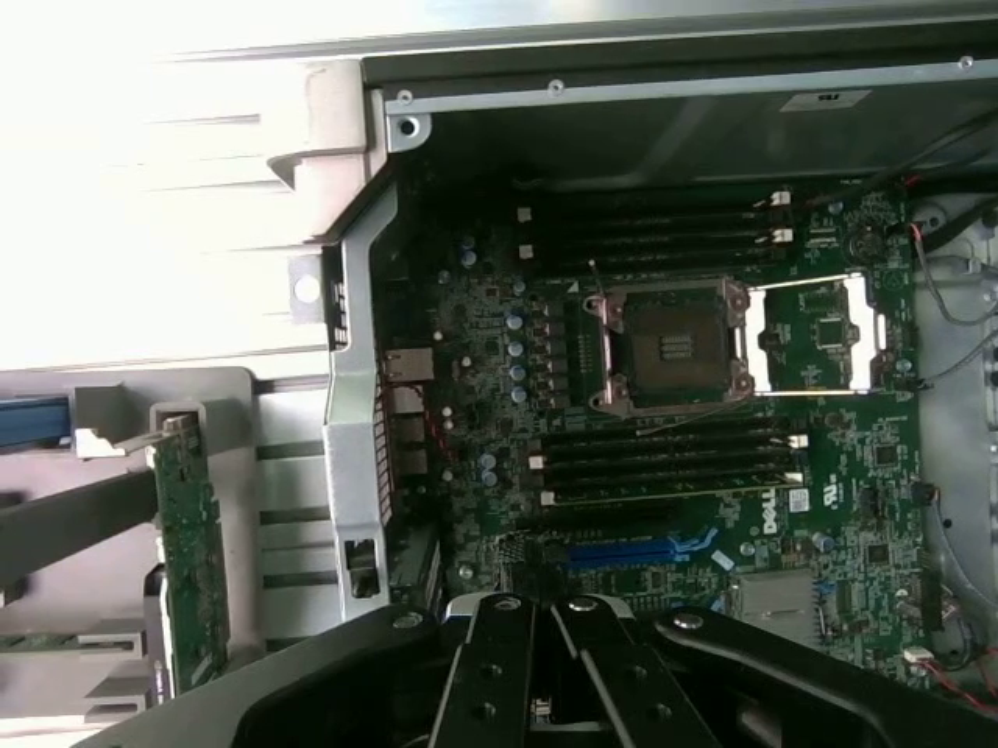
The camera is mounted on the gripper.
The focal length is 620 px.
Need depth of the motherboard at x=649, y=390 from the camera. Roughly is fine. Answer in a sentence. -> The depth is 350 mm.
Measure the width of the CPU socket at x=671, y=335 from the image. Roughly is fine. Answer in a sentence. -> I'd estimate 83 mm.
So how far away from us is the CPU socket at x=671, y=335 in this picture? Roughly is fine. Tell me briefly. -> Depth: 350 mm.
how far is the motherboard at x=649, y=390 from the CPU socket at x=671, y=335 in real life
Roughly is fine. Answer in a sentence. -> I get 33 mm.
